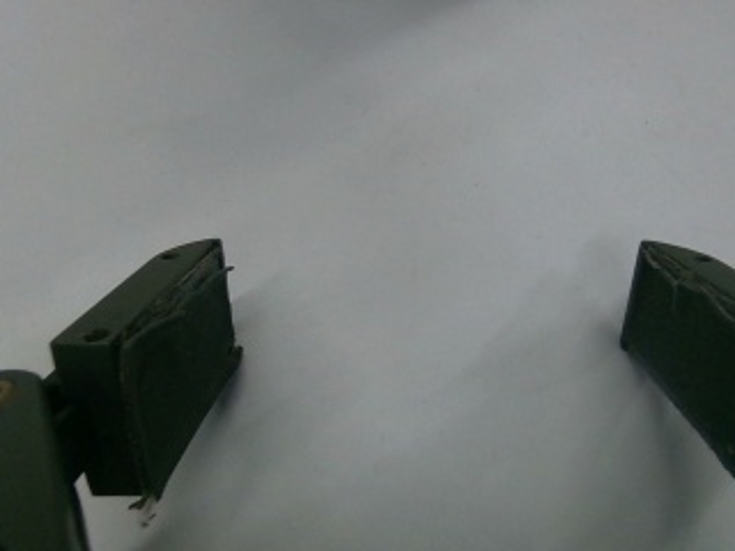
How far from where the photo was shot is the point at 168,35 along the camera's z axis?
0.471 feet

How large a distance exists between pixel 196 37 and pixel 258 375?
0.100m

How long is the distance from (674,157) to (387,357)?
0.088m

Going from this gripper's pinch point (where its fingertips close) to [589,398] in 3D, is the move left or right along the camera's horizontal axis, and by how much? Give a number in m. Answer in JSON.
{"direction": "right", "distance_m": 0.027}

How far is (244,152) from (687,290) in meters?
0.100

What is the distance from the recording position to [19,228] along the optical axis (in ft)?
0.386

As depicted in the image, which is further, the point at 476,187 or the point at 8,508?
the point at 476,187

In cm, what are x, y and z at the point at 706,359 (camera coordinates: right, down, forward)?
(5.0, 1.2, 7.0)

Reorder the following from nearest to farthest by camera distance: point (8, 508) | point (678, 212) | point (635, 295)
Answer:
point (8, 508) → point (635, 295) → point (678, 212)

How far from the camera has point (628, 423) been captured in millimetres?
93

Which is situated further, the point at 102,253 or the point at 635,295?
the point at 102,253

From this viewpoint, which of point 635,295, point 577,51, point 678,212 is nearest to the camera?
point 635,295

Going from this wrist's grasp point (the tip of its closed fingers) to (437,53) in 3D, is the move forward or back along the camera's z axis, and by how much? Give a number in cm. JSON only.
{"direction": "forward", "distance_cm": 2.7}

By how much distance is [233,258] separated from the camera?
112mm

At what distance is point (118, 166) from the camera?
124mm

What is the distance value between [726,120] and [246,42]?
5.17 inches

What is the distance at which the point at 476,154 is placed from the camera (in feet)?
0.400

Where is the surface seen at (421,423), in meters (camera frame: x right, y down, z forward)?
(0.010, 0.028, 0.095)

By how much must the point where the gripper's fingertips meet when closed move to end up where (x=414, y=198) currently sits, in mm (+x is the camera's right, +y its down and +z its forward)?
(-5, -20, 6)

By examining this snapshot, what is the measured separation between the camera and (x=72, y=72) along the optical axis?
139 millimetres

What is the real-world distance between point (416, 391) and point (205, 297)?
1.71 inches

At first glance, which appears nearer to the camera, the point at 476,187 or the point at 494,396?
the point at 494,396

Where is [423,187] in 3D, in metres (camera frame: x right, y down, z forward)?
(0.014, -0.021, 0.118)

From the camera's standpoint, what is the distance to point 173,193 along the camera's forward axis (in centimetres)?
12.0

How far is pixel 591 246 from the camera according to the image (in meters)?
0.110

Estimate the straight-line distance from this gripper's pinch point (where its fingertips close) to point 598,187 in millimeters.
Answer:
46
